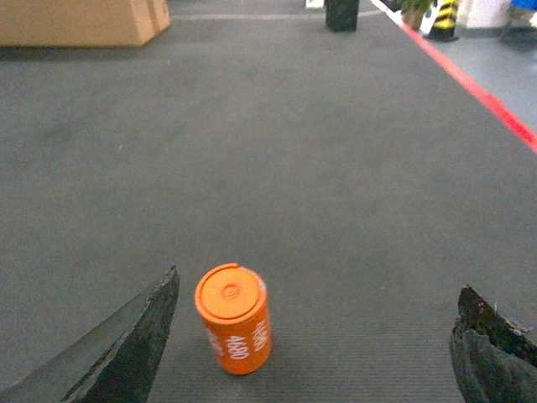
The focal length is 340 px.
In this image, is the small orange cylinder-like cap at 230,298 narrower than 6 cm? yes
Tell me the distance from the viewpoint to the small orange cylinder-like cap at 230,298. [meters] 0.213 m
